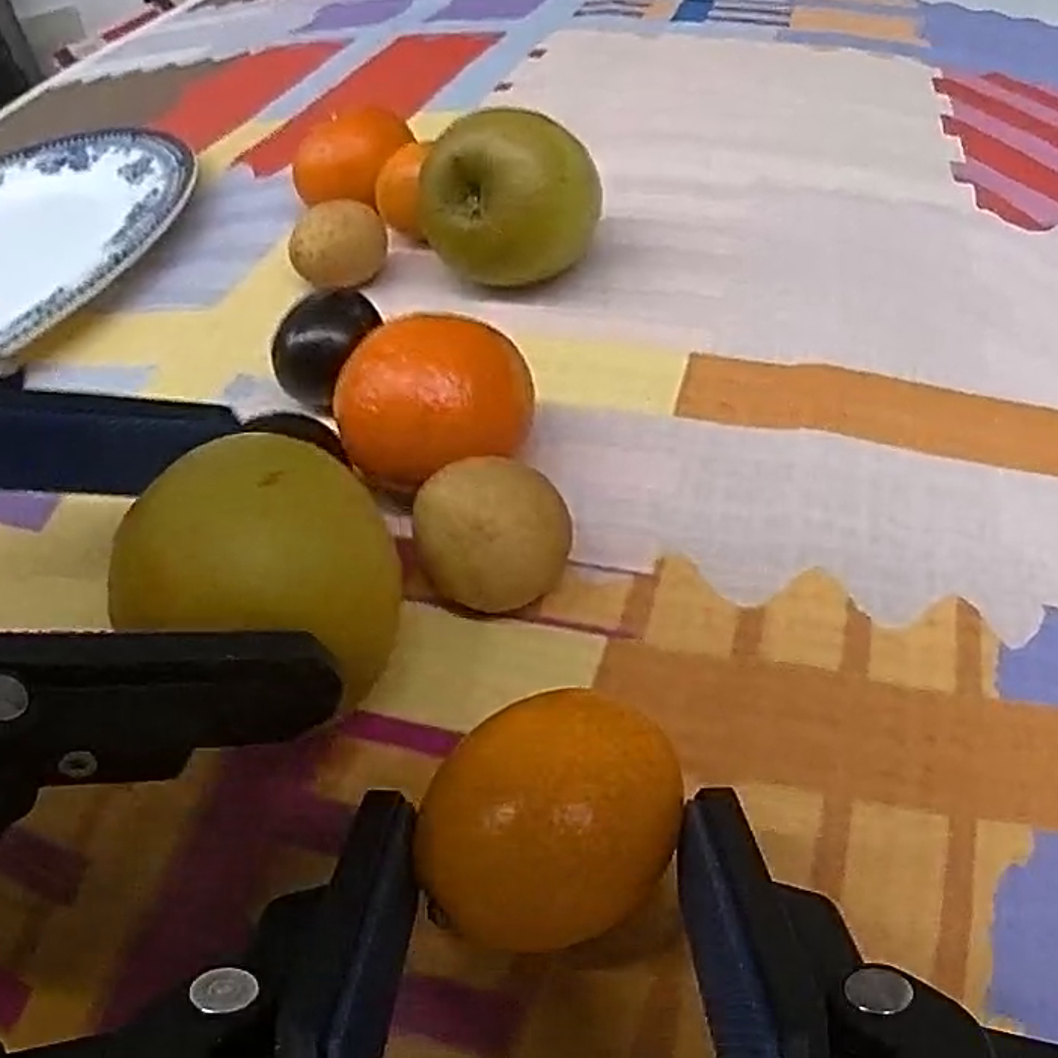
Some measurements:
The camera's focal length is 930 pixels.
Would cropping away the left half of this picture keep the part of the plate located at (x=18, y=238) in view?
No.
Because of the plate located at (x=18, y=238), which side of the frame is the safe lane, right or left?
Right.
